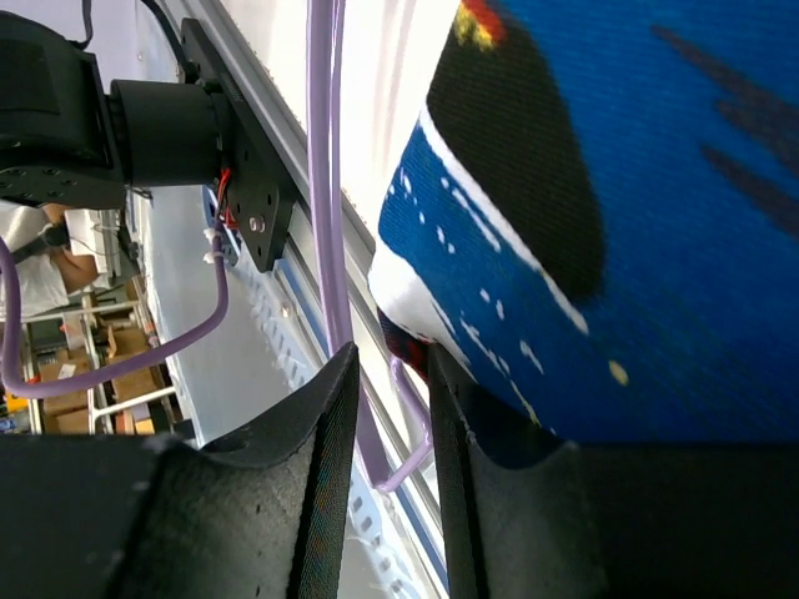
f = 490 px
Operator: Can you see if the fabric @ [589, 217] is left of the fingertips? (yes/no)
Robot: no
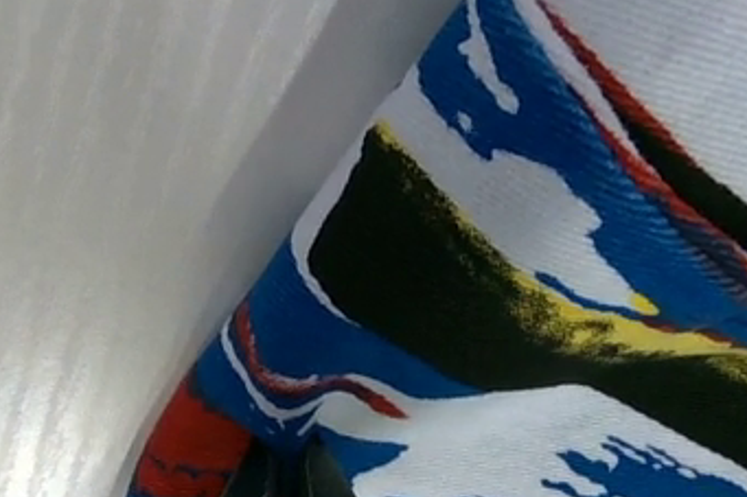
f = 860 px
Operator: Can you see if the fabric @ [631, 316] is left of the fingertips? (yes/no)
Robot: no
